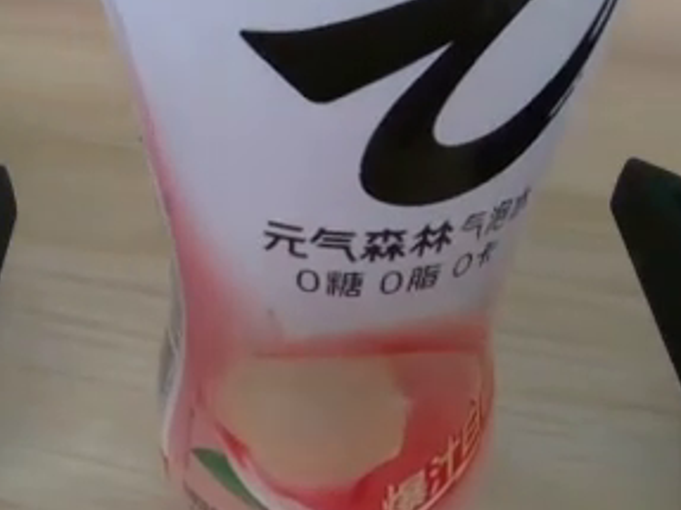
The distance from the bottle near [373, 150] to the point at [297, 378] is 4.2 cm.
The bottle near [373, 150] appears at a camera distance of 7.9 cm.
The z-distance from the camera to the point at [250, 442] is 12.1 cm.
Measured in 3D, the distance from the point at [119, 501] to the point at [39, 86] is 18.7 cm.
